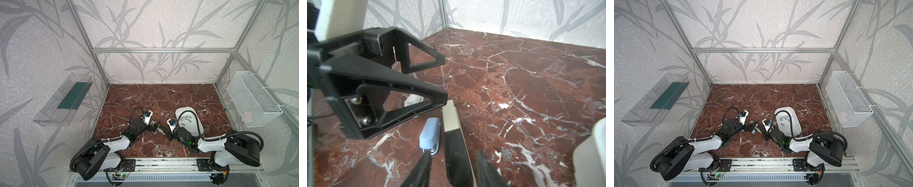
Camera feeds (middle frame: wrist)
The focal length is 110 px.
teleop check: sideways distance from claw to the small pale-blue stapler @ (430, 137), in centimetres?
3.4 centimetres to the left
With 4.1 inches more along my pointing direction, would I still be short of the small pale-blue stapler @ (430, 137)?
no
